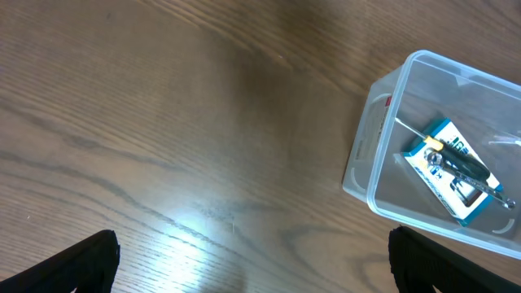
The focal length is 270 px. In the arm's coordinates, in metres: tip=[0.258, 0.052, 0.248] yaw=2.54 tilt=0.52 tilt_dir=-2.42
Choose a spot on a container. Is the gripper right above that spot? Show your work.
Container: pixel (383, 155)
Where the gripper would land: (234, 180)
Offset right in the picture: about 0.152 m
Offset up in the picture: about 0.034 m
Picture right, in the arm's axes = (cos(yaw), sin(yaw)) = (cos(2.54), sin(2.54)) = (-0.824, 0.566)
Picture up, in the arm's axes = (-sin(yaw), cos(yaw)) = (-0.566, -0.824)
Move = offset right * picture right + offset up * picture up = 0.152 * (-0.824, 0.566) + 0.034 * (-0.566, -0.824) = (-0.144, 0.058) m
New position = tip + move = (0.258, 0.052) + (-0.144, 0.058) = (0.114, 0.110) m
Distance to move = sqrt((-0.144)^2 + 0.058^2) = 0.155 m
Lined up (within 0.02 m)? 0.155 >= 0.02, so no
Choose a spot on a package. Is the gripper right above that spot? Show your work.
Package: pixel (440, 179)
Where the gripper would land: (234, 180)
Offset right in the picture: about 0.276 m
Offset up in the picture: about 0.003 m
Picture right, in the arm's axes = (cos(yaw), sin(yaw)) = (cos(2.54), sin(2.54)) = (-0.824, 0.566)
Picture up, in the arm's axes = (-sin(yaw), cos(yaw)) = (-0.566, -0.824)
Move = offset right * picture right + offset up * picture up = 0.276 * (-0.824, 0.566) + 0.003 * (-0.566, -0.824) = (-0.229, 0.154) m
New position = tip + move = (0.258, 0.052) + (-0.229, 0.154) = (0.029, 0.206) m
Distance to move = sqrt((-0.229)^2 + 0.154^2) = 0.276 m
Lined up (within 0.02 m)? 0.276 >= 0.02, so no
